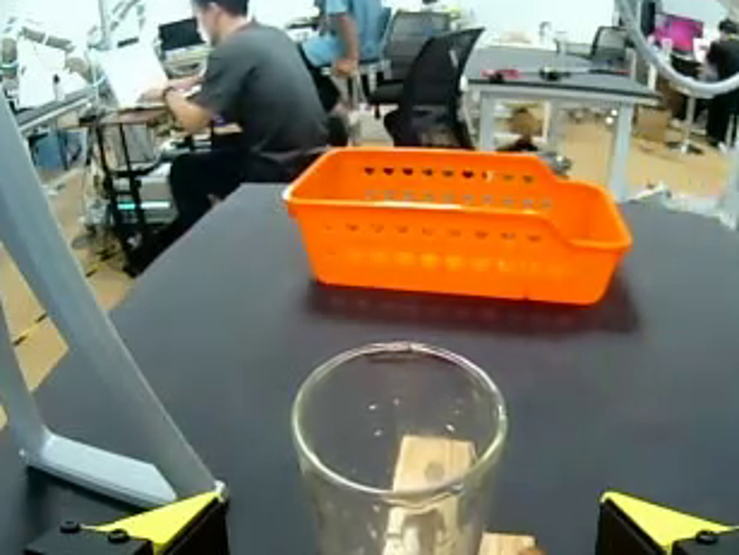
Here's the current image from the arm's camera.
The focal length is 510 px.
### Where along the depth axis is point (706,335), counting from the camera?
Looks like 37.1 centimetres.

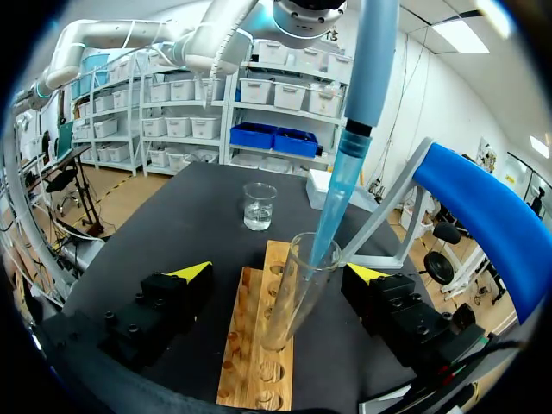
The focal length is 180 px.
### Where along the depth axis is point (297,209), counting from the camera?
Looks like 47.6 centimetres.

